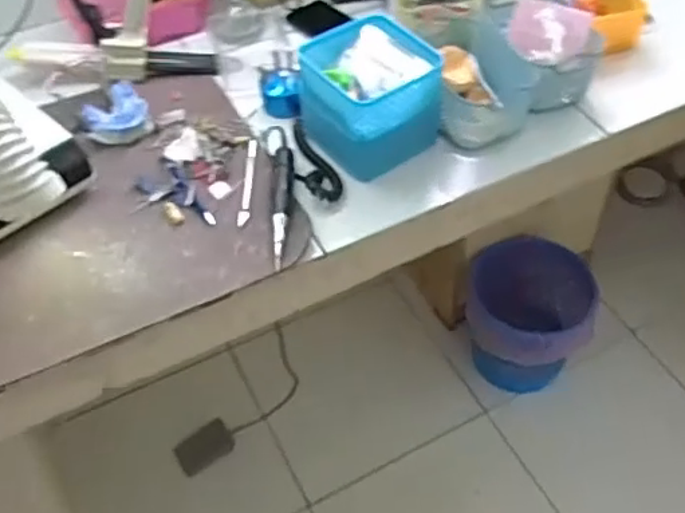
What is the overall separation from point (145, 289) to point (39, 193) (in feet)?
0.462

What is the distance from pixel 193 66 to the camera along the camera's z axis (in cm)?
103.6

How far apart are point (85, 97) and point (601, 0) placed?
0.707 metres

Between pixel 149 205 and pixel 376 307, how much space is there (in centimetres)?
91.8

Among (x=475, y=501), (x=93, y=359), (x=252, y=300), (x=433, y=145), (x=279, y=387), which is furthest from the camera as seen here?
(x=279, y=387)

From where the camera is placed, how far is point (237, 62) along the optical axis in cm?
100.6

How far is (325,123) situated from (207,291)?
0.801 ft

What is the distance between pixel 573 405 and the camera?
5.307ft

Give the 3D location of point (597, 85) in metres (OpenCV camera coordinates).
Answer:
(0.366, -0.246, 1.057)

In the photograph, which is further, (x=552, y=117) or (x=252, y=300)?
(x=552, y=117)

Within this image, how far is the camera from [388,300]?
5.675 feet

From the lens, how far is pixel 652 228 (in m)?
1.883

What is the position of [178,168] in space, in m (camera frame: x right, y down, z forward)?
(-0.191, -0.104, 0.903)

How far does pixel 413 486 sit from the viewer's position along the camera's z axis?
1442 millimetres

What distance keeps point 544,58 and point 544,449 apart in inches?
38.80

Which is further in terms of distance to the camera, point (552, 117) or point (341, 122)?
point (552, 117)

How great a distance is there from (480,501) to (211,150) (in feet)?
2.826

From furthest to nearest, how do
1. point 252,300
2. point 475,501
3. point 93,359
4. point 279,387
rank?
point 279,387, point 475,501, point 252,300, point 93,359

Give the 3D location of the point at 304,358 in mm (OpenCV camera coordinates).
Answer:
(-79, 217, 1645)

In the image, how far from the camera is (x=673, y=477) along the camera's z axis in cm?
151.5

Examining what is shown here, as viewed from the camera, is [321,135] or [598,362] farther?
[598,362]

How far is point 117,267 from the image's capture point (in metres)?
0.821

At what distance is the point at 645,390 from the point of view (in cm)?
156.9
